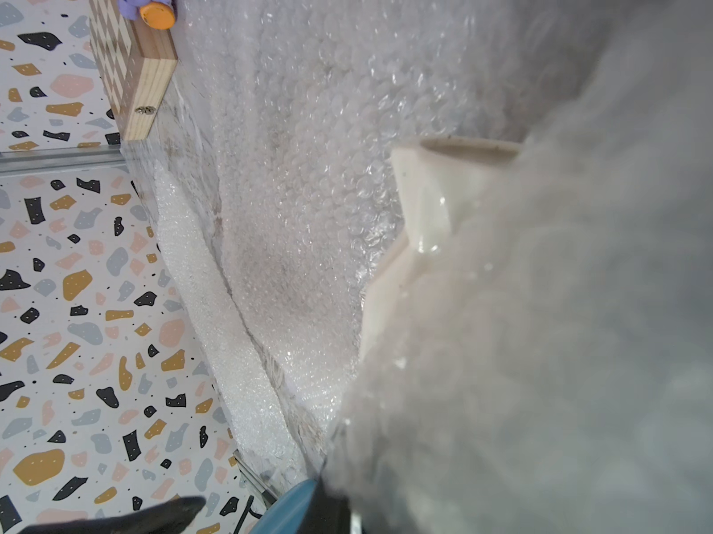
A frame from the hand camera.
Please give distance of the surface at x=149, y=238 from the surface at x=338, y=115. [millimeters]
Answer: About 759 mm
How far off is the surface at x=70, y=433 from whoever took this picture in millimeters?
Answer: About 595 mm
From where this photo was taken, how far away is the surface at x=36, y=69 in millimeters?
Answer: About 468 mm
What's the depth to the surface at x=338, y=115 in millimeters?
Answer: About 150 mm
